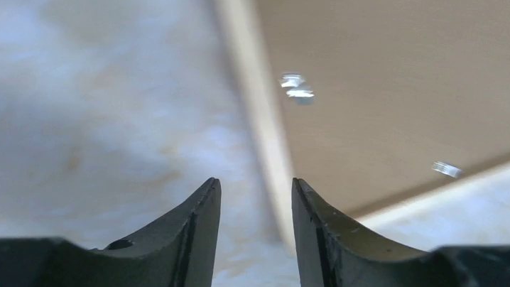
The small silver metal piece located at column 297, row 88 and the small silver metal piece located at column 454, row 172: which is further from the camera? the small silver metal piece located at column 454, row 172
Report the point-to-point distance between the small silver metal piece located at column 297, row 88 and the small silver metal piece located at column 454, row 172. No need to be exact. 159 mm
